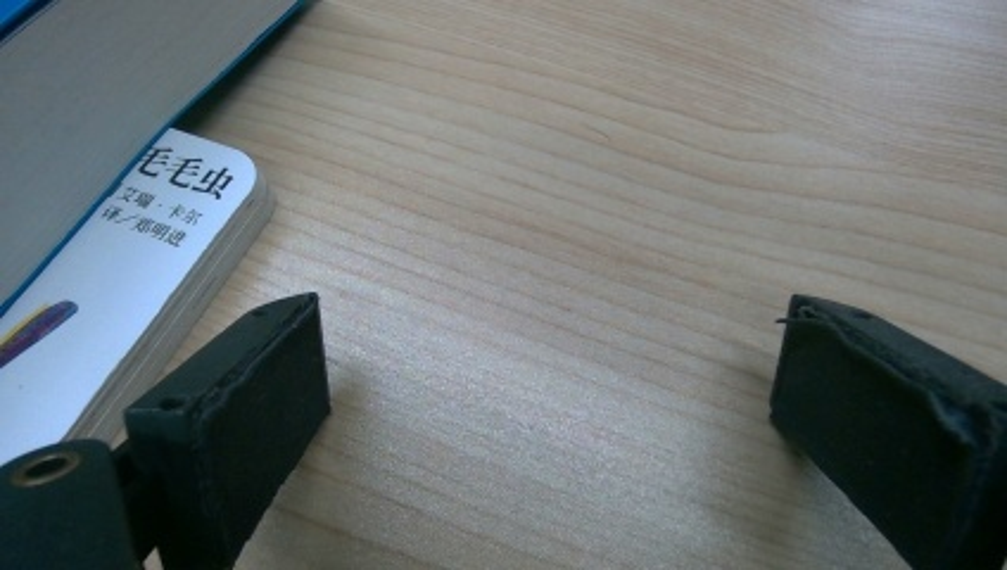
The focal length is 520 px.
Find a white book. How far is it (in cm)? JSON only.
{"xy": [96, 326], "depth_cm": 9.5}
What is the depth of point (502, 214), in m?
0.120
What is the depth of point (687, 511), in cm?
9.1
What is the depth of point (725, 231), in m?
0.117
